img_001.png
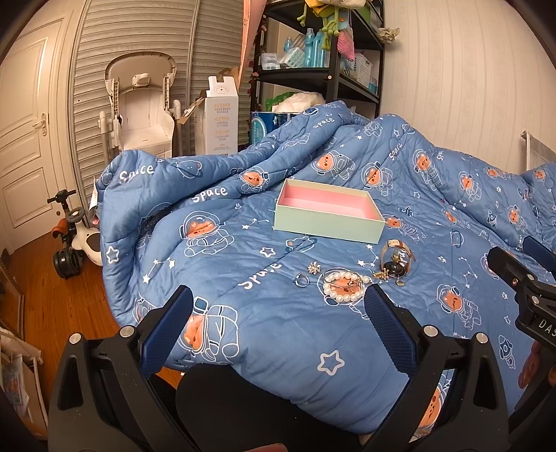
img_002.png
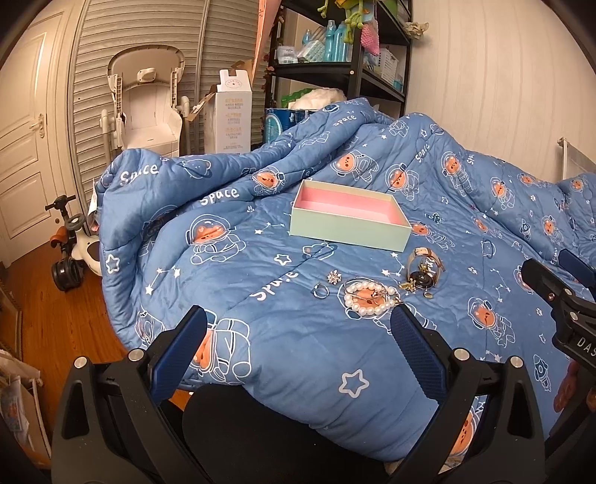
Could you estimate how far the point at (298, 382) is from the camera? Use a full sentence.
The point at (298, 382) has a depth from the camera of 16.9 centimeters.

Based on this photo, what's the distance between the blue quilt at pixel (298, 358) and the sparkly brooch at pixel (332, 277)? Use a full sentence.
Measured point to point, the blue quilt at pixel (298, 358) and the sparkly brooch at pixel (332, 277) are 12.9 centimeters apart.

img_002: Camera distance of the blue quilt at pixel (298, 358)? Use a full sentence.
Relative to the camera, the blue quilt at pixel (298, 358) sits at a depth of 18.5 centimeters.

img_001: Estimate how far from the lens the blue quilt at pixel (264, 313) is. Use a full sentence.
The z-distance from the camera to the blue quilt at pixel (264, 313) is 21.7 centimeters.

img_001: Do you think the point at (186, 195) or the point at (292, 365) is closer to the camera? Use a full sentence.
Measured from the camera, the closer of the point at (186, 195) and the point at (292, 365) is the point at (292, 365).

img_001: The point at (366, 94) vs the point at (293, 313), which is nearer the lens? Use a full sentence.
Looking at the point at (366, 94) and the point at (293, 313), what sits nearer the lens is the point at (293, 313).

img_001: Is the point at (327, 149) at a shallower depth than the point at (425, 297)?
Nope

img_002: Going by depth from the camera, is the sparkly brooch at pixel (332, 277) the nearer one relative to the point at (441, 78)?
Yep

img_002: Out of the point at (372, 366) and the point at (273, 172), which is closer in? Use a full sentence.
Comparing the point at (372, 366) and the point at (273, 172), the smaller distance from the camera belongs to the point at (372, 366).

